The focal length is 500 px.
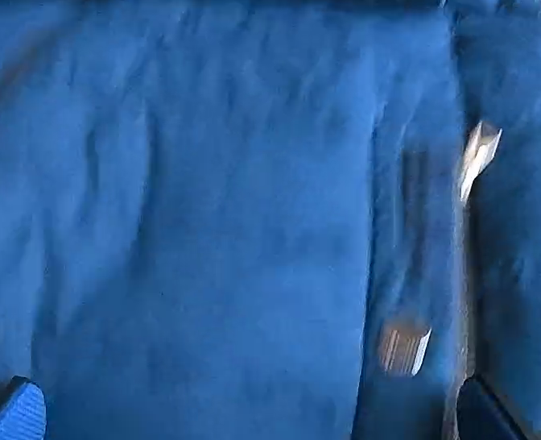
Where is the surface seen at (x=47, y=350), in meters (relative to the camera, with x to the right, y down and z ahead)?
(-0.056, 0.032, 0.112)

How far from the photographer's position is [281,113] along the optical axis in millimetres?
170

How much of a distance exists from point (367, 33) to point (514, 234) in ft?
0.387

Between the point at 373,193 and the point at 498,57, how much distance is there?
0.369 feet

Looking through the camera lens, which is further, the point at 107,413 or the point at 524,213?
the point at 524,213

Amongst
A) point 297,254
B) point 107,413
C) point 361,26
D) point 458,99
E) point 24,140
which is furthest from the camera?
point 361,26

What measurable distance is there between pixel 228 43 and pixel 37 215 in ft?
0.360

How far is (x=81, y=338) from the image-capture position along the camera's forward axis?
0.114 metres

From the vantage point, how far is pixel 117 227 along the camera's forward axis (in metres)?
0.135

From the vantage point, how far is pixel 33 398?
0.095 metres

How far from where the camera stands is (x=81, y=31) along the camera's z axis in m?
0.204

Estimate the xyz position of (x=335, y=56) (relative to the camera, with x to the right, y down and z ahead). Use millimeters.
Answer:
(27, -67, 195)

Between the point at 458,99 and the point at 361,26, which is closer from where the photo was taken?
the point at 458,99

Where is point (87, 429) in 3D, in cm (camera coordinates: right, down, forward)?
(-4.2, 4.8, 10.0)

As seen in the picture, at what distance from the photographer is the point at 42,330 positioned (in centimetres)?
11.5

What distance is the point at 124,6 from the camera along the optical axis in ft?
0.731

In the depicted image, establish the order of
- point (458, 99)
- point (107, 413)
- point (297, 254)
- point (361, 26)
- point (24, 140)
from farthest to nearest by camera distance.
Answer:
1. point (361, 26)
2. point (458, 99)
3. point (24, 140)
4. point (297, 254)
5. point (107, 413)

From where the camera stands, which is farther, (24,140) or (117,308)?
(24,140)

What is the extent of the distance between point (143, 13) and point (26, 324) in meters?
0.162

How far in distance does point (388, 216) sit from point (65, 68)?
13.8 cm

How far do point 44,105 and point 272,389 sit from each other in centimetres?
13.0

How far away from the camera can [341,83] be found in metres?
0.183

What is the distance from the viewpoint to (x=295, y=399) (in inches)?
4.25
